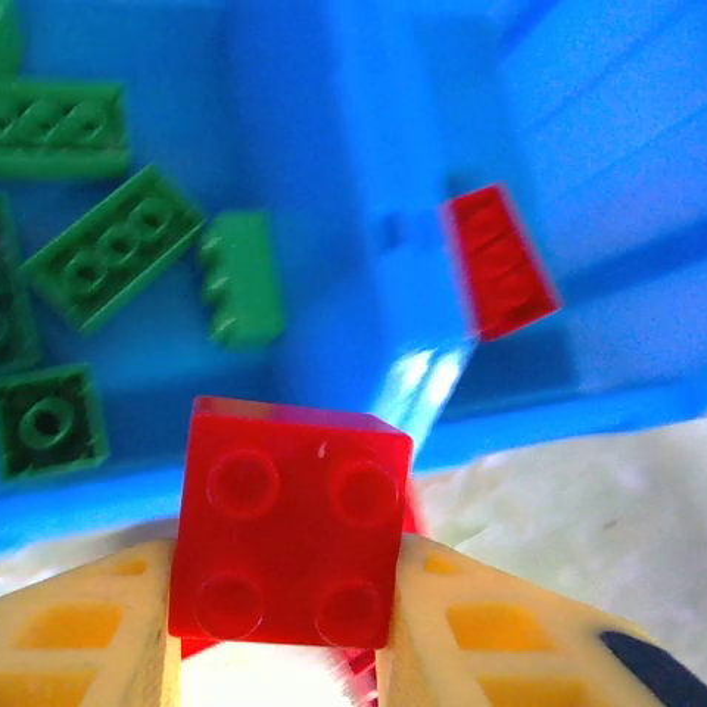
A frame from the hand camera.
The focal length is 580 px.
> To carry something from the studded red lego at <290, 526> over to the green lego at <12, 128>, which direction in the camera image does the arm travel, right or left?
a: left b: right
a
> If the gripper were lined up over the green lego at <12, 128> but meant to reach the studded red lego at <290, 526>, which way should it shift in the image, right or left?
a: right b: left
a
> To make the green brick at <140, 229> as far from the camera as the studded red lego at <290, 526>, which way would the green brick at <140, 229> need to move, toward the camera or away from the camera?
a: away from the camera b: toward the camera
b
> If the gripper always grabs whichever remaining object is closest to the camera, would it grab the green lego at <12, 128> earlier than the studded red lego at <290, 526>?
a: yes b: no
b
